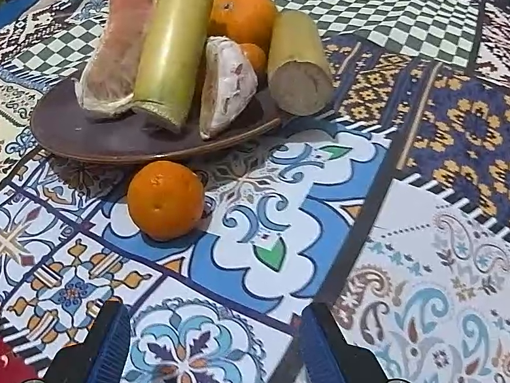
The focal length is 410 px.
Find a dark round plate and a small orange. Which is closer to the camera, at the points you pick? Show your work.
Dark round plate: pixel (61, 127), depth ≈ 25.5 cm
Small orange: pixel (167, 196), depth ≈ 18.0 cm
Depths: 18.0 < 25.5
Closer to the camera: small orange
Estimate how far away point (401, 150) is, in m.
0.205
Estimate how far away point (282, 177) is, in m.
0.206
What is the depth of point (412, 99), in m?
0.239
